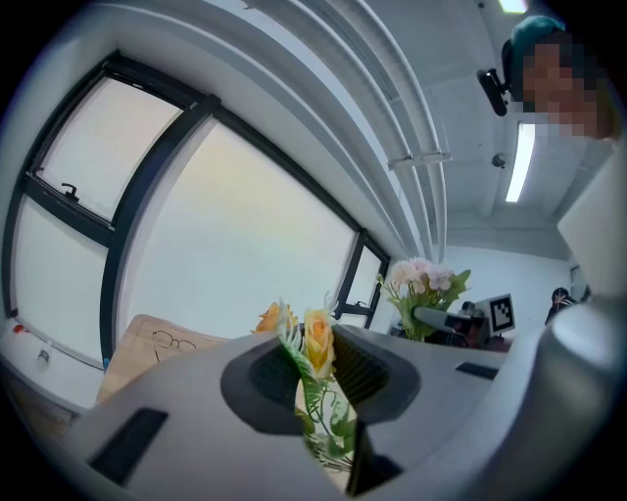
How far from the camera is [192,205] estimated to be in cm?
61.1

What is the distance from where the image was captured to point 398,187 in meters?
1.158

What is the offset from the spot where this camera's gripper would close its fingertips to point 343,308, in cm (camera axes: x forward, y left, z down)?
(131.1, -30.0, 51.8)

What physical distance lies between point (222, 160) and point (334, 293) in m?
1.381

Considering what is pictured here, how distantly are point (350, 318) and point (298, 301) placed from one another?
0.896 m

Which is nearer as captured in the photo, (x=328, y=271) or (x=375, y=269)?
(x=328, y=271)

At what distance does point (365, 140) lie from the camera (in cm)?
78.8

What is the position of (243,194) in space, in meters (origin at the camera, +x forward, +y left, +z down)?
(0.779, 0.401, -0.337)

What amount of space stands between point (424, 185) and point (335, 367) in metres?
2.916

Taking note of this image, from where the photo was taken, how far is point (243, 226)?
802 mm

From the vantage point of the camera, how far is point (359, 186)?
3.105ft

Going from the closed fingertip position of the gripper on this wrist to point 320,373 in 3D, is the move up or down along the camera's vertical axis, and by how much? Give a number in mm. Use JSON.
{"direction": "down", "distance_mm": 32}

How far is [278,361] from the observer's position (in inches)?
2.97

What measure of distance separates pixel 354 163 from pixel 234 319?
1294mm

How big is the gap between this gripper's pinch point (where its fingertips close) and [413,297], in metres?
0.215

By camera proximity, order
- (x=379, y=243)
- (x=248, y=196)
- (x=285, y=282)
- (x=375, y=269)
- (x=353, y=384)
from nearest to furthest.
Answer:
(x=353, y=384)
(x=248, y=196)
(x=285, y=282)
(x=379, y=243)
(x=375, y=269)

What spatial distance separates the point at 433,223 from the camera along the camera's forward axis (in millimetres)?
2594

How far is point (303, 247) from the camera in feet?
3.633

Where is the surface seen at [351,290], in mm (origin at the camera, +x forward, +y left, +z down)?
(1605, -432, 427)

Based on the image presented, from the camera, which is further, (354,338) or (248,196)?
(248,196)

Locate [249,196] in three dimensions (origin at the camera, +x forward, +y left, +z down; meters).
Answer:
(0.802, 0.374, -0.332)

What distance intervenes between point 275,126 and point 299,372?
974mm

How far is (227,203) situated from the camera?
729 mm

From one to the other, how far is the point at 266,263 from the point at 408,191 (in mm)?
1206

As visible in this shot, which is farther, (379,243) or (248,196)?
(379,243)

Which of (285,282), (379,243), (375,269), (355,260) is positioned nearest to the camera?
(285,282)

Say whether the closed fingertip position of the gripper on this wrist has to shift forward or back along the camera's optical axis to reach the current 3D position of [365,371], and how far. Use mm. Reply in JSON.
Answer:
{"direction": "back", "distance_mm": 45}
